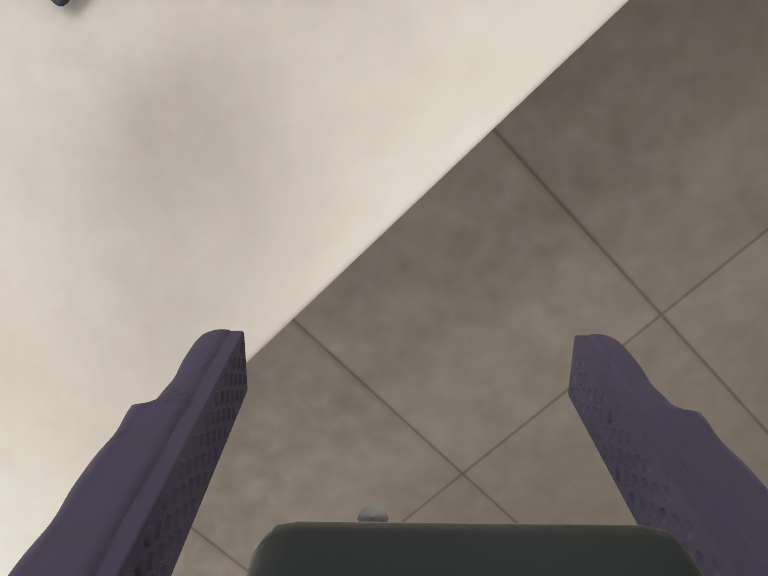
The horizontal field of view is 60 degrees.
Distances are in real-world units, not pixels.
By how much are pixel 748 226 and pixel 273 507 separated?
1.28 meters

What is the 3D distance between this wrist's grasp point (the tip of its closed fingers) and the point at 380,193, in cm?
39.3

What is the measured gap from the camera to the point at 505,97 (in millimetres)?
523

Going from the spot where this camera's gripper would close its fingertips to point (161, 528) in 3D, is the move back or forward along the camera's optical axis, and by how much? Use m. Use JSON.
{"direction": "back", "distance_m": 0.066}

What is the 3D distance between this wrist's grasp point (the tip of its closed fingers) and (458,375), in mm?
1402

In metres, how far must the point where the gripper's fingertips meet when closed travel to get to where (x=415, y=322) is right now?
1.34

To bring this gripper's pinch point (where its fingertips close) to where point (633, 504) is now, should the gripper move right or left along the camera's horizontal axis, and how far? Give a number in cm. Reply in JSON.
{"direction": "right", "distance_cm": 4.0}

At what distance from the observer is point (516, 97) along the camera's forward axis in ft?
1.72

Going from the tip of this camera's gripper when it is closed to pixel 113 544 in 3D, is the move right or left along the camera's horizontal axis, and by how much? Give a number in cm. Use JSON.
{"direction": "left", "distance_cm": 4.4}

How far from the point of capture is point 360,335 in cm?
151.4

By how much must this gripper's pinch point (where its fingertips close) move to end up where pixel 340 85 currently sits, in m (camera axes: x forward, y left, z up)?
(0.353, 0.040, 0.177)

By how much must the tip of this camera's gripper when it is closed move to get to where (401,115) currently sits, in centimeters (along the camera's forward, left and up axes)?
(36.1, -0.8, 15.5)

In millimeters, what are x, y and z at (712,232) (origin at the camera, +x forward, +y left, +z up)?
(1433, -705, 119)

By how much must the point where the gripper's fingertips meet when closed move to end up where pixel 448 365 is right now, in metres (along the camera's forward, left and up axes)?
(1.371, -0.143, -0.160)

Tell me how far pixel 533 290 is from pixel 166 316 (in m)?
1.03

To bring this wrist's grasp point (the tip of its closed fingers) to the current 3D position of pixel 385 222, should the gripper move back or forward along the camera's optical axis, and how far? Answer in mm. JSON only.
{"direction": "forward", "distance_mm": 390}

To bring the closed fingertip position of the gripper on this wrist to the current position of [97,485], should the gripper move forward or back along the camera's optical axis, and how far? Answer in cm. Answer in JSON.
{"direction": "back", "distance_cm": 6.4}

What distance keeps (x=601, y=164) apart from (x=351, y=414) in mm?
792

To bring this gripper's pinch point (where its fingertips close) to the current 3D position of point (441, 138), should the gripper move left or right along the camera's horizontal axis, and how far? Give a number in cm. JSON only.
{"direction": "right", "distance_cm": 4.0}

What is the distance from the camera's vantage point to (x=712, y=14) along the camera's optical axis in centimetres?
129.0
